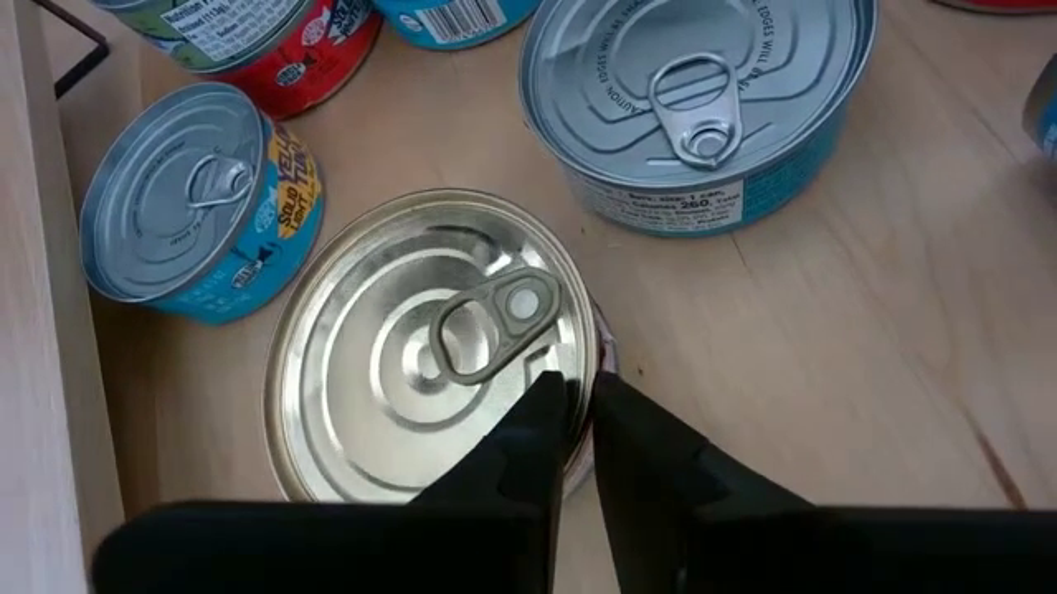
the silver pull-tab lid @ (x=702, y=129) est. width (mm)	19
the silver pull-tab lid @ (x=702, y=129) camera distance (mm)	127
